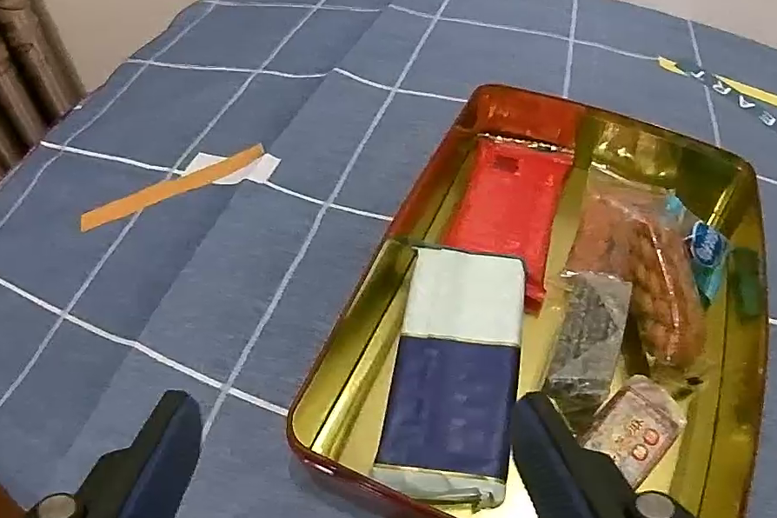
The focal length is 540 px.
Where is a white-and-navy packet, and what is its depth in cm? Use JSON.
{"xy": [455, 365], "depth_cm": 22.4}
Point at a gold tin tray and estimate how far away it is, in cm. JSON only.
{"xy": [736, 365], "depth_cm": 20.5}
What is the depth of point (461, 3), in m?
0.469
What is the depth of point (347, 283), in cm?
28.4
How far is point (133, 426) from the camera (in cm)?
23.8
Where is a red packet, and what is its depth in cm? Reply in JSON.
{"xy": [512, 213], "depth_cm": 28.0}
